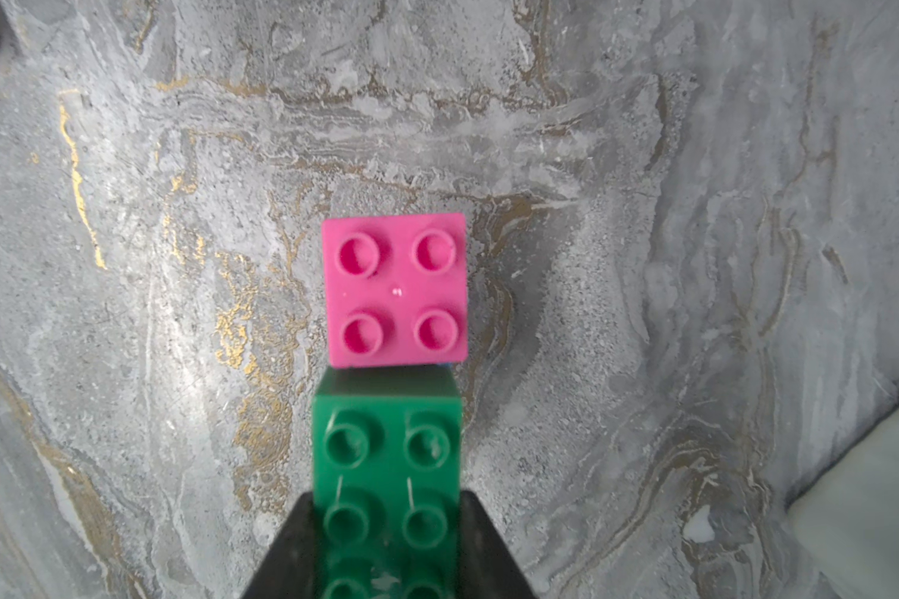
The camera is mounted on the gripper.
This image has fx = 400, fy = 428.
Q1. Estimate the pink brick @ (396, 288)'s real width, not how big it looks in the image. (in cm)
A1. Something like 3.1 centimetres.

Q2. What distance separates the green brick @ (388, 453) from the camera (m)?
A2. It's about 0.080 metres away.

